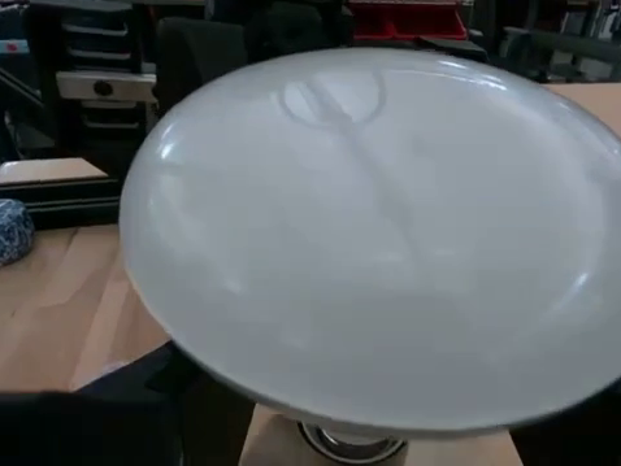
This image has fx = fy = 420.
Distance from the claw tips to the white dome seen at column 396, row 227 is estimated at 1.8 inches.
